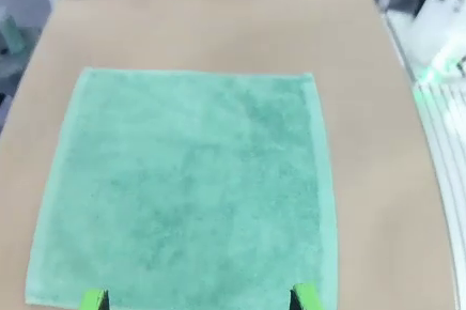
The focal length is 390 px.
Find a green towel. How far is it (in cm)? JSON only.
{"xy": [187, 204], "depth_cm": 44.2}
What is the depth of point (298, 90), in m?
0.52
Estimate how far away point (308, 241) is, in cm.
42.2
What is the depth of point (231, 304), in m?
0.39
